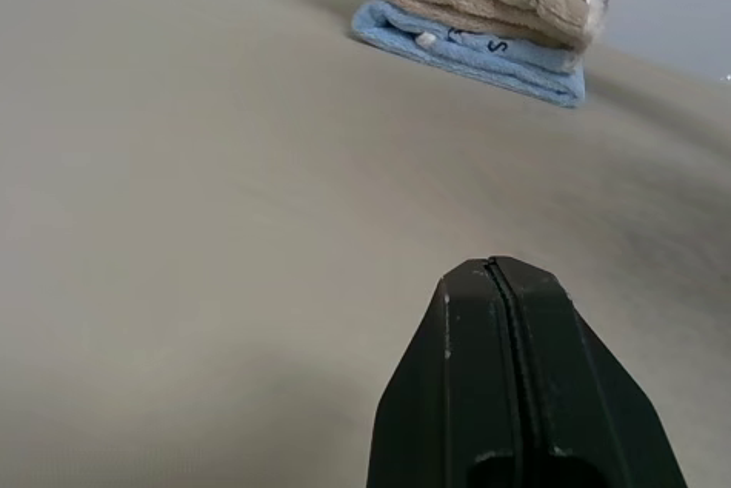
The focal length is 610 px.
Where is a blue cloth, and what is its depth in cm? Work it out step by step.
Pixel: (519, 65)
Edges: (355, 15), (584, 84)
Size in pixels = √((584 − 355)² + (84 − 15)²) = 239 px
Physical size ≈ 15.6 cm
Distance from the camera = focal length × physical size ÷ size in pixels = 610 × 15.6 ÷ 239 = 39.8 cm
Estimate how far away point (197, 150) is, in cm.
22.4
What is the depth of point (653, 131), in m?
0.402
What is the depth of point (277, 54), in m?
0.336
